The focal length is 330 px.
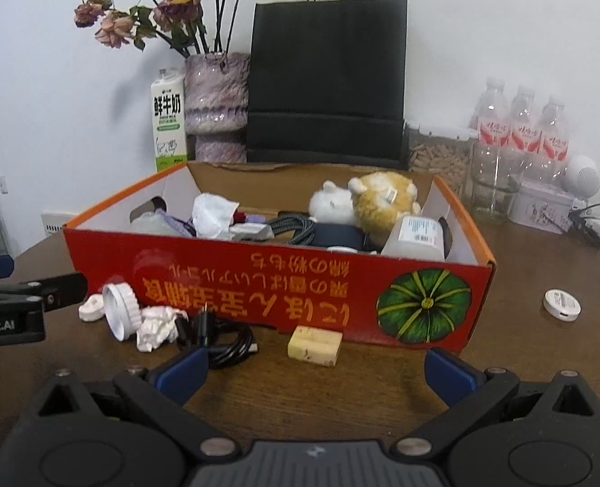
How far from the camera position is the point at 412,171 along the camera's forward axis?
50.1 cm

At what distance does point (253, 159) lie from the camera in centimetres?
56.5

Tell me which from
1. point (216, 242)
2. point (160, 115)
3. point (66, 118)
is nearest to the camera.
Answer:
point (216, 242)

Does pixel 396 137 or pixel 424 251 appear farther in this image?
pixel 396 137

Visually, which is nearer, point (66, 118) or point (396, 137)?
point (396, 137)

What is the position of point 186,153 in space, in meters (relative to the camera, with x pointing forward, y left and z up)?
(0.634, 0.230, 0.185)

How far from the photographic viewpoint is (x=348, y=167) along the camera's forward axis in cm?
39.5

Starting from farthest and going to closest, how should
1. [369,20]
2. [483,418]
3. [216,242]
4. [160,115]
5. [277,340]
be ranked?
[160,115] > [369,20] > [277,340] > [216,242] > [483,418]

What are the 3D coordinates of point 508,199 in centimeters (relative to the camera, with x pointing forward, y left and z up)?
(42.9, -31.1, 7.2)

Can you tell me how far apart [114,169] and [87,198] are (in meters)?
0.19

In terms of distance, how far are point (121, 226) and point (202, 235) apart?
88mm

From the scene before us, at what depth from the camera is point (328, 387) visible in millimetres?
186

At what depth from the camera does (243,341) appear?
0.20 m

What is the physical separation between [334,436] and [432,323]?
96 millimetres

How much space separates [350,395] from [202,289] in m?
0.12

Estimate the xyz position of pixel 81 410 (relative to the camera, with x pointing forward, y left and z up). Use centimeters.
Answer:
(5.8, 5.2, -3.7)

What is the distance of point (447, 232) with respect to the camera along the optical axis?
284mm

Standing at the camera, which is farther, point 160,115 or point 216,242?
point 160,115

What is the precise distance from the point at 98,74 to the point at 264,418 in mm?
972

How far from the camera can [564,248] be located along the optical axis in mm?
368

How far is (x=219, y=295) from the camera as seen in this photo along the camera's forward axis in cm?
22.4

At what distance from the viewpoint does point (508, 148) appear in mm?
464

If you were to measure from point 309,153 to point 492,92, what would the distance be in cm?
34.0
